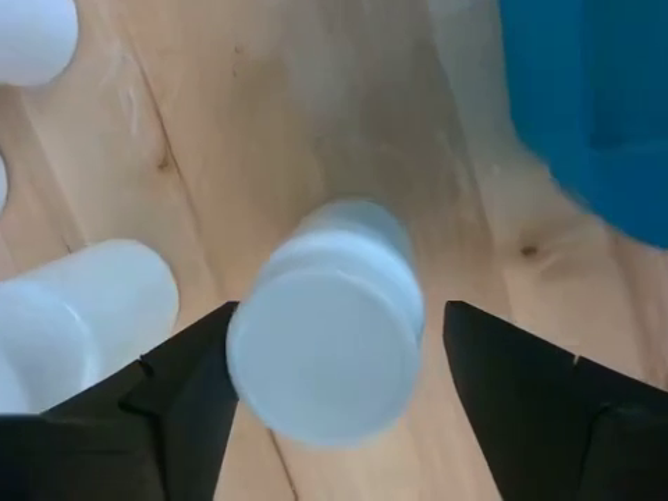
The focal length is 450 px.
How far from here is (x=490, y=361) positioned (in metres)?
0.09

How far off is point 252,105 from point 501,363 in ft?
0.34

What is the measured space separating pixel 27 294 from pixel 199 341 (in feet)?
0.19

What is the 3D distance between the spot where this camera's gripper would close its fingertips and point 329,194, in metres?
0.05

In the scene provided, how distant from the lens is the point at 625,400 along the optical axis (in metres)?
0.06

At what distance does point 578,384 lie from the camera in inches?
2.66

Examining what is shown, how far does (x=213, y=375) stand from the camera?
79 mm

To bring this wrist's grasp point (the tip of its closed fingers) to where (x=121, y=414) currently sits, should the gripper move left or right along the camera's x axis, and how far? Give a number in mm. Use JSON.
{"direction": "left", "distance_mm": 32}

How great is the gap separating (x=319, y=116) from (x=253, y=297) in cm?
7.7

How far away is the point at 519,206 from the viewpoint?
140 millimetres

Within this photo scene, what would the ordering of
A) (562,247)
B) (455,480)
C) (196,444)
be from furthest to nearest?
1. (455,480)
2. (562,247)
3. (196,444)

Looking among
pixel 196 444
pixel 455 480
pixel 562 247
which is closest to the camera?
pixel 196 444

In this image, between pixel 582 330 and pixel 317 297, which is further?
pixel 582 330

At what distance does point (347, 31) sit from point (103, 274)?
101 mm

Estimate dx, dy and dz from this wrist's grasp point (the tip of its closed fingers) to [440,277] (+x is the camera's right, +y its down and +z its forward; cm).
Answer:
(2.9, -0.9, 3.9)

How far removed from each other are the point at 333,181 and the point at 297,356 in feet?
0.24

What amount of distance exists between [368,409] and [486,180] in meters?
0.09

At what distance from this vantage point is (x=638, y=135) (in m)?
0.13

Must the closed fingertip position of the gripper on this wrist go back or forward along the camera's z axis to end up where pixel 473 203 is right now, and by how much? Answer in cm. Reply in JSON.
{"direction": "forward", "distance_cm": 3.2}

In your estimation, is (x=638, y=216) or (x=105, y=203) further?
(x=105, y=203)

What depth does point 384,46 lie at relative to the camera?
0.13 m

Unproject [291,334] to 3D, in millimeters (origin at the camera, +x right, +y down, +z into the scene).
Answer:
(-8, 15, 82)

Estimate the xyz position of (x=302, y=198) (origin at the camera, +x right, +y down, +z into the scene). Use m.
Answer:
(-0.010, -0.017, 0.146)

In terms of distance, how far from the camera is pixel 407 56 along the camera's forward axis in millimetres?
132

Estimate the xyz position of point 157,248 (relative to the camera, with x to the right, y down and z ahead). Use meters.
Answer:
(-0.062, -0.001, 0.157)

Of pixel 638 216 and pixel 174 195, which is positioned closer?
pixel 638 216

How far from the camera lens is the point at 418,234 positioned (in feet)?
0.48
